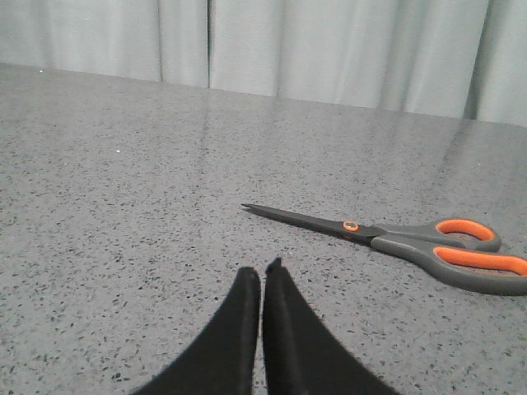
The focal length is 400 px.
(1) Am I, at my fingertips, closer than 3 inches to the whole scissors near <394, 243>?
A) Yes
B) No
Solution: B
